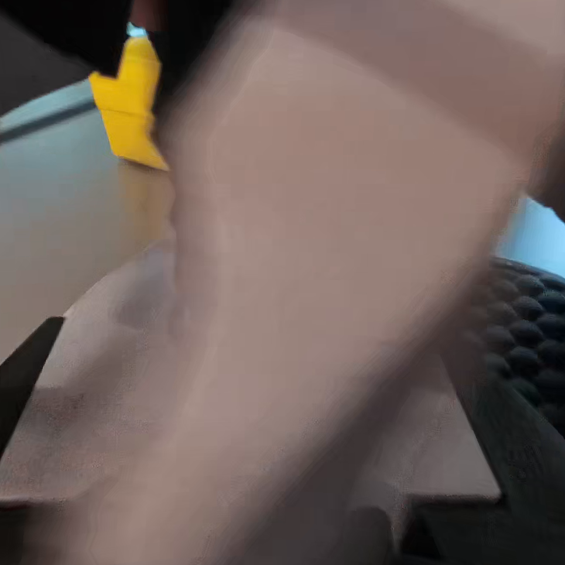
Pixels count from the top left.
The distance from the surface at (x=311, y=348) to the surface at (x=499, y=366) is 5.6 cm.
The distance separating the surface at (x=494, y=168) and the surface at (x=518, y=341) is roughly 22.7 cm.
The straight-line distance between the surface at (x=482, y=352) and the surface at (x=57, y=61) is 8.9 cm.
